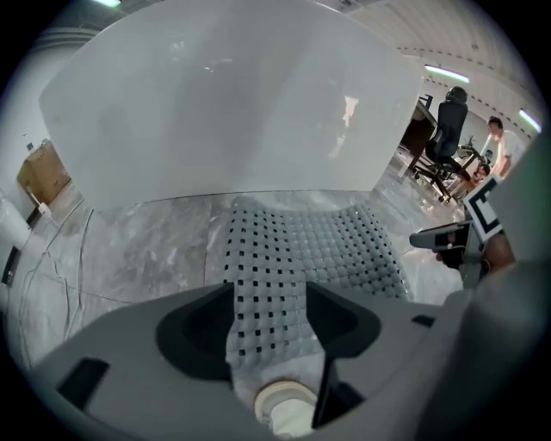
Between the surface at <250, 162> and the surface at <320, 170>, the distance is 24.4 centimeters.
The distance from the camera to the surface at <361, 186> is 51.6 centimeters.
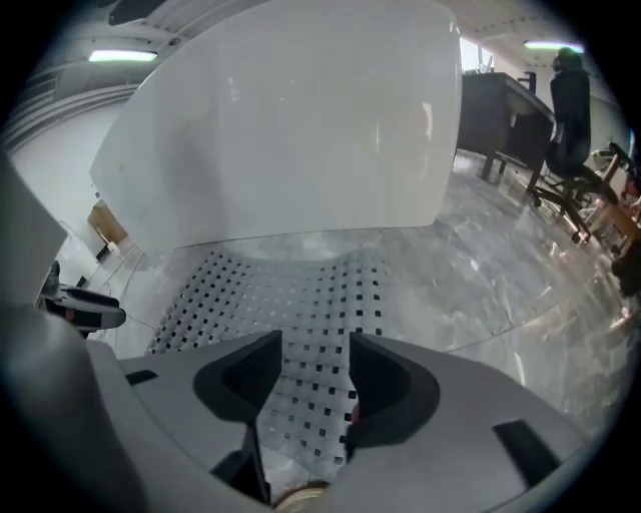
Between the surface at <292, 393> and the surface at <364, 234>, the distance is 37.1 centimeters.
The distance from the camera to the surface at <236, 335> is 24.5 centimeters.
